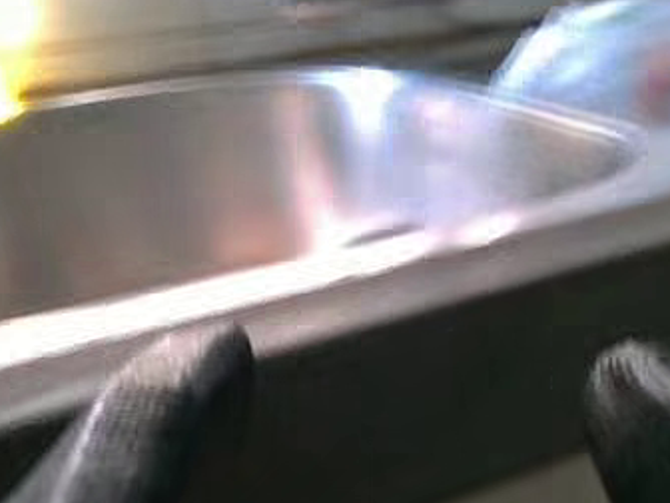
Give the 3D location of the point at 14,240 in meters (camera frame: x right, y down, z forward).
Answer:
(-0.251, -0.007, 0.647)

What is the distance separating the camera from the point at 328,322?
23.6 cm

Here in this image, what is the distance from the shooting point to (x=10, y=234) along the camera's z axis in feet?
2.109

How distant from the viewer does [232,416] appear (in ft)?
0.295

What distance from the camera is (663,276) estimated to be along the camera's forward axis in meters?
0.281

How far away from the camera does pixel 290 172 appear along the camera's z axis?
0.747m

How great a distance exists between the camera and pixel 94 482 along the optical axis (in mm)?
65

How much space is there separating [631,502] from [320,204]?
0.665 m

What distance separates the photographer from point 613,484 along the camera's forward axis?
0.095 metres

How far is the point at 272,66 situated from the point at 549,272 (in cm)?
57.1

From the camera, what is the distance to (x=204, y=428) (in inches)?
2.99

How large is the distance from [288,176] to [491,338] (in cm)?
50.9

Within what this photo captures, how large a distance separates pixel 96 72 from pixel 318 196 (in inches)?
8.78

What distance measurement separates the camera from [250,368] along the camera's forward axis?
0.336 feet

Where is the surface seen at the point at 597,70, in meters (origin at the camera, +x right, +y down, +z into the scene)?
(0.176, -0.121, 0.544)

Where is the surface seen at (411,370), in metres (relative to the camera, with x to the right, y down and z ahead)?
(0.024, 0.037, 0.248)
